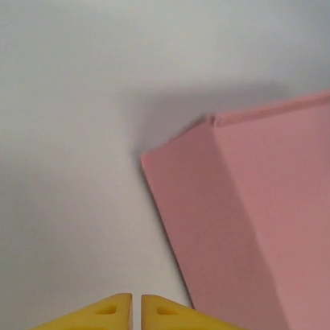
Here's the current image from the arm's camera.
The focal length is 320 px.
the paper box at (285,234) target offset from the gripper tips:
0.06 m right; 0.00 m up; 0.04 m forward
